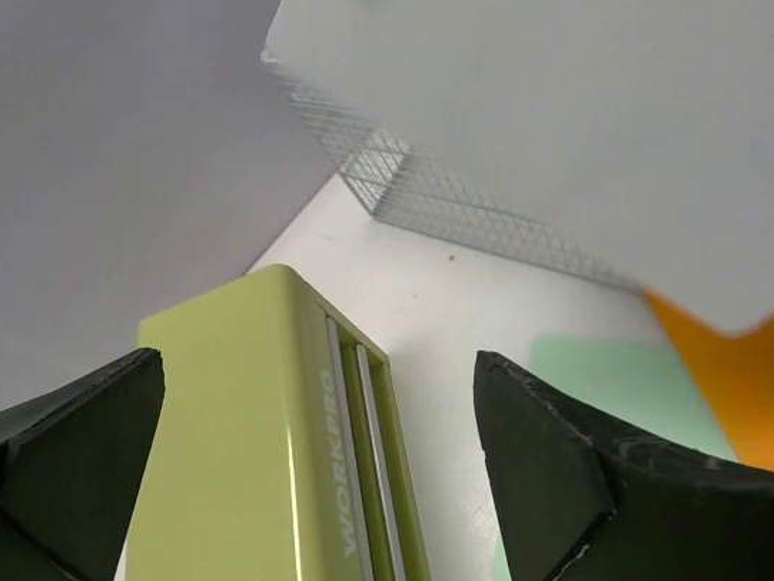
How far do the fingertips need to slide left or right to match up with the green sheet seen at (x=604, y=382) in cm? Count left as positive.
-23.2
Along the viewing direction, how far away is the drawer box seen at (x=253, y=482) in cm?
34.9
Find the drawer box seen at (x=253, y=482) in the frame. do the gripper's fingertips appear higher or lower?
Higher
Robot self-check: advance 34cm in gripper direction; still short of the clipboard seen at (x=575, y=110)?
No
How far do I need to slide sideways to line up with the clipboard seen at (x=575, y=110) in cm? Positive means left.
-11.4
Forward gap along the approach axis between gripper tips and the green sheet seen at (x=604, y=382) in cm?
16.6
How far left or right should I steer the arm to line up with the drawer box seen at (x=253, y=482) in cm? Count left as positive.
4.6
